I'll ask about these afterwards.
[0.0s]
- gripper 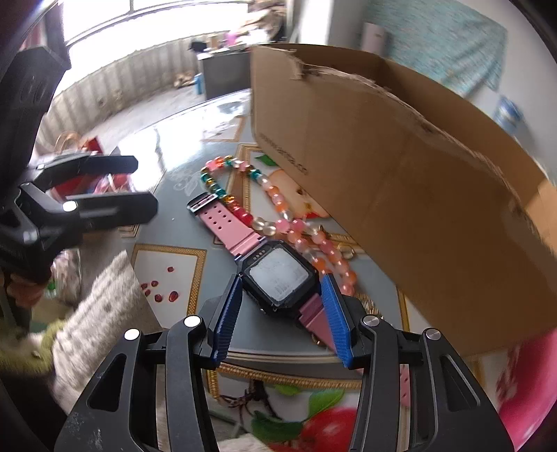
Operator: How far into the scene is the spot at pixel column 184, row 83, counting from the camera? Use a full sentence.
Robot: The camera sees the spot at pixel column 184, row 83 at a depth of 68.9 inches.
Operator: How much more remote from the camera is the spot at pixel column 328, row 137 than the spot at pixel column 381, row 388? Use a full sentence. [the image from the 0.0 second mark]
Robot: Taking the spot at pixel column 381, row 388 as the reference, the spot at pixel column 328, row 137 is farther away by 3.9 inches.
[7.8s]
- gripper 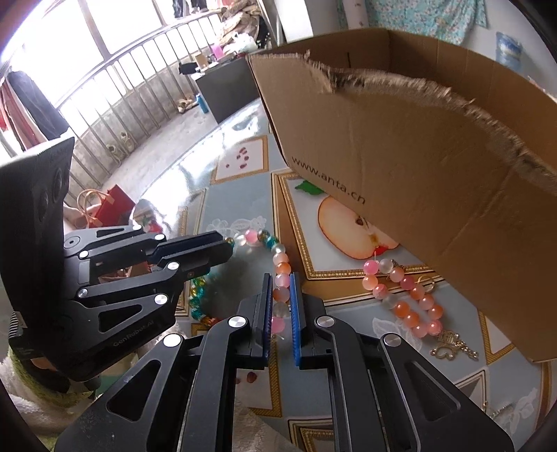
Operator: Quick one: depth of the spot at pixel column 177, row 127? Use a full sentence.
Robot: The camera sees the spot at pixel column 177, row 127 at a depth of 62.1 inches.
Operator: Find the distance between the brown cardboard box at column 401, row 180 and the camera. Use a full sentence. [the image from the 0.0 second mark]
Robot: Judging by eye, the brown cardboard box at column 401, row 180 is 4.5 inches from the camera.
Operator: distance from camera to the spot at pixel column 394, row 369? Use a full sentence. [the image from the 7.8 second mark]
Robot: The spot at pixel column 394, row 369 appears at a camera distance of 1.9 inches.
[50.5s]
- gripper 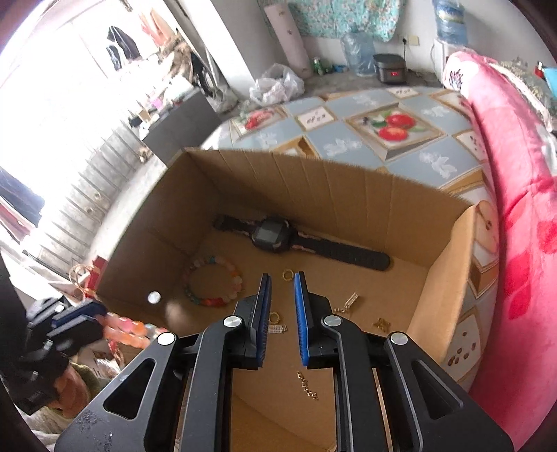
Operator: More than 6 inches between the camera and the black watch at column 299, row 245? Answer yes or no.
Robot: yes
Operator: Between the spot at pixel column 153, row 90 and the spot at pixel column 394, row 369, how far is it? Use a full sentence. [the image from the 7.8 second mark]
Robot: A string stretched from the spot at pixel column 394, row 369 to the spot at pixel column 153, row 90 would measure 96.1 inches.
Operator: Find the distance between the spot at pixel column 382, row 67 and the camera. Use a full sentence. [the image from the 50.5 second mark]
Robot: Measured from the camera, the spot at pixel column 382, row 67 is 40.1 inches away.
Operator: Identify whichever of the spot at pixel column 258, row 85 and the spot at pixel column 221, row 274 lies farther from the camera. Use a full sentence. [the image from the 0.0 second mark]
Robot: Checking the spot at pixel column 258, row 85 against the spot at pixel column 221, row 274, the farther from the camera turns out to be the spot at pixel column 258, row 85.
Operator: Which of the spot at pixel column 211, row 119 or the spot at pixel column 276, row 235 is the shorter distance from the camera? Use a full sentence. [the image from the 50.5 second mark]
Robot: In the comparison between the spot at pixel column 211, row 119 and the spot at pixel column 276, row 235, the closer to the camera is the spot at pixel column 276, row 235.
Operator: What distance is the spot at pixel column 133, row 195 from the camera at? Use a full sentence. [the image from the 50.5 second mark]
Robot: The range from the camera to the spot at pixel column 133, row 195 is 62.5 inches.
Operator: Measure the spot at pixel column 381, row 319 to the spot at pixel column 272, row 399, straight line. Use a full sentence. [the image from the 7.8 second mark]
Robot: The real-world distance between the spot at pixel column 381, row 319 and the spot at pixel column 272, row 399 is approximately 2.8 inches.
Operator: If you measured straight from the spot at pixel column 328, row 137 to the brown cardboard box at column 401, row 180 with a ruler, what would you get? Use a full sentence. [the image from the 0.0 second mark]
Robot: The direct distance between the spot at pixel column 328, row 137 and the brown cardboard box at column 401, row 180 works out to 2.4 inches.
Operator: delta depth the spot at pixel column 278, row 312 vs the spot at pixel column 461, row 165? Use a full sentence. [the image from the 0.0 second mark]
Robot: From the viewpoint, the spot at pixel column 278, row 312 is farther than the spot at pixel column 461, row 165 by approximately 1.7 inches.
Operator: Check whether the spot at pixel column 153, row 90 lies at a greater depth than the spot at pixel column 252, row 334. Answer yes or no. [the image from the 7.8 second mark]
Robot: yes
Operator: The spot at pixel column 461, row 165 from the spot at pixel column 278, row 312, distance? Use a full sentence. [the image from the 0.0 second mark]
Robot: Taking depth into account, the spot at pixel column 461, row 165 and the spot at pixel column 278, row 312 are 5.3 inches apart.
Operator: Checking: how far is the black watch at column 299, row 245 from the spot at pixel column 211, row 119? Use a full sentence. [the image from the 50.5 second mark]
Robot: The black watch at column 299, row 245 and the spot at pixel column 211, row 119 are 58.8 inches apart.
